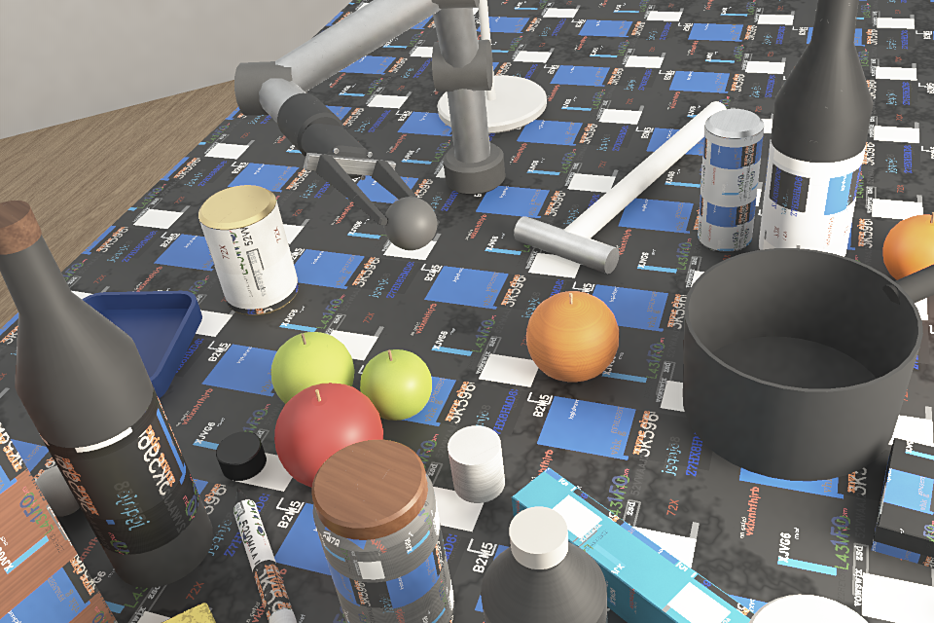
Before I do anything, I need to know how wide the cylinder at (477,463) is.
1) 0.019 m
2) 0.039 m
3) 0.079 m
4) 0.163 m
2
What's farther from the viewpoint: the jar at (382,535) or the can at (730,179)?
1) the can
2) the jar
1
How long is the cylinder at (477,463), as best you can tell?
1) 0.057 m
2) 0.081 m
3) 0.163 m
4) 0.115 m
1
How far away does the cylinder at (477,463) sit from the point where this was shot?
1) 0.348 m
2) 1.383 m
3) 0.175 m
4) 0.694 m
4
